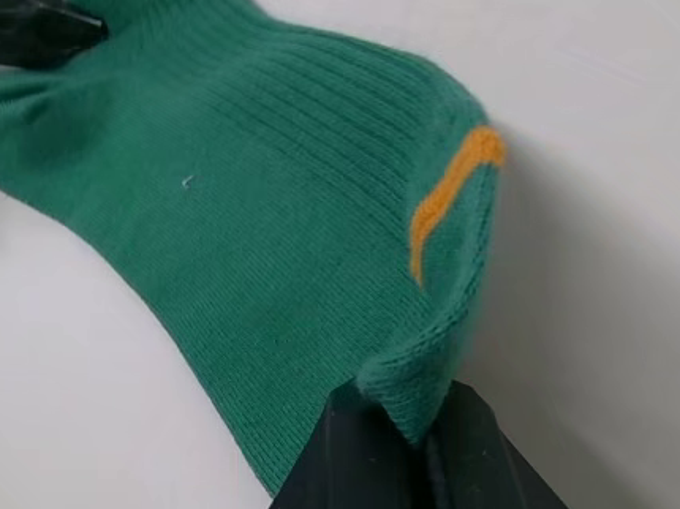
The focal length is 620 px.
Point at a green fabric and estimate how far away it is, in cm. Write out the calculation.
Position in the image: (242, 157)
Edges: (143, 297), (409, 54)
Span in pixels = √((409 - 143)² + (297 - 54)²) = 360 px
Real span ≈ 8.1 cm
Distance = focal length · real span / span in pixels = 620 · 8.1 / 360 = 13.9 cm
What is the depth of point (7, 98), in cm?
19.1
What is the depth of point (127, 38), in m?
0.179
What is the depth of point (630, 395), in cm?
9.2
